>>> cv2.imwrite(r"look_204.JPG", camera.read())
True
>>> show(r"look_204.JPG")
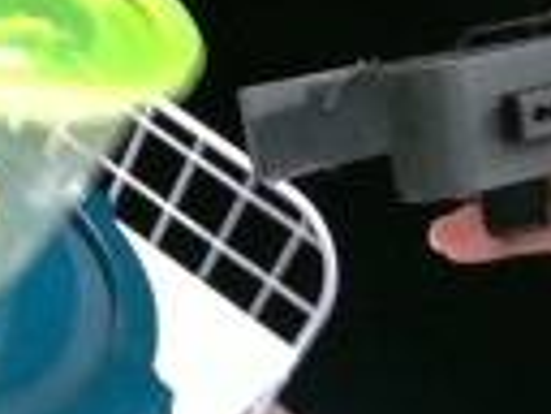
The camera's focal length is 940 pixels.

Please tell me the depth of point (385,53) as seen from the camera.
Roughly 1232 mm
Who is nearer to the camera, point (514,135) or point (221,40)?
Point (514,135)
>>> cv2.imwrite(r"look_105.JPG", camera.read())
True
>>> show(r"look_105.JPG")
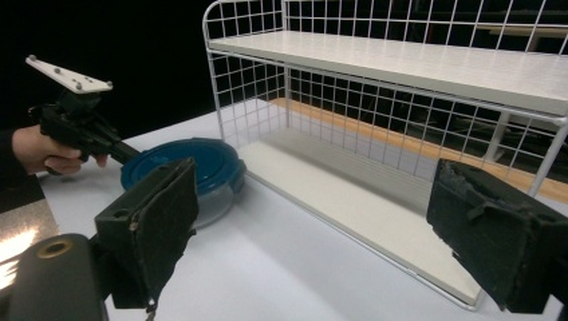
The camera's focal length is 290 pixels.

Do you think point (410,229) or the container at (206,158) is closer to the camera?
Point (410,229)
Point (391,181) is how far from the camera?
Roughly 421 mm
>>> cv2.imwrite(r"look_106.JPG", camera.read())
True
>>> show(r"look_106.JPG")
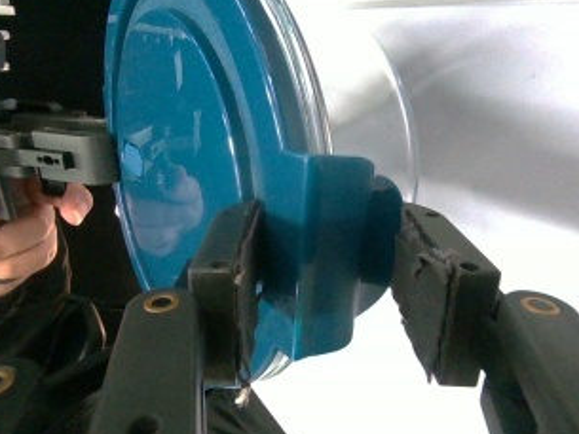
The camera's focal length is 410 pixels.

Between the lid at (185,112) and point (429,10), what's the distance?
Roughly 145 mm
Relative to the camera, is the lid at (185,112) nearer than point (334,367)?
Yep
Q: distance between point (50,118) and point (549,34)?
Roughly 242 mm
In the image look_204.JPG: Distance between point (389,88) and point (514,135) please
Roughly 23 mm
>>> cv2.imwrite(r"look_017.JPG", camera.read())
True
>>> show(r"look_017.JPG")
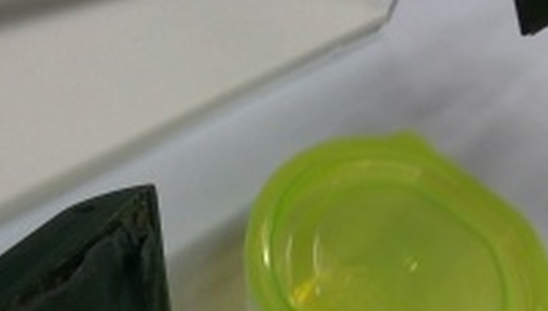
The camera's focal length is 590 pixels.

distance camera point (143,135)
Roughly 260 mm
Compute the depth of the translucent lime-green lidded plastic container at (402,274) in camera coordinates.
Roughly 194 mm
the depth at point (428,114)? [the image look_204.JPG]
Roughly 166 mm
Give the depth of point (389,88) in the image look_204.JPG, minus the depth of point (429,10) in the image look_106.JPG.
-37 mm
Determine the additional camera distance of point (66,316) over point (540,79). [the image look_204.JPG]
Roughly 27 mm
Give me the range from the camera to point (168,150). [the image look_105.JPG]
Roughly 416 mm
